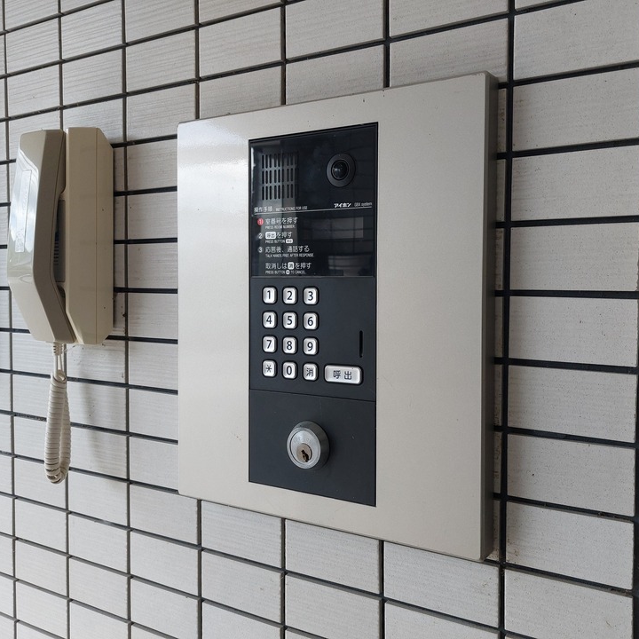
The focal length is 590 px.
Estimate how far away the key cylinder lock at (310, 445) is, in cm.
48.3
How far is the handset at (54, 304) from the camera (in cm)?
60.4
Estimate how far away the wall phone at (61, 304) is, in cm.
60.4
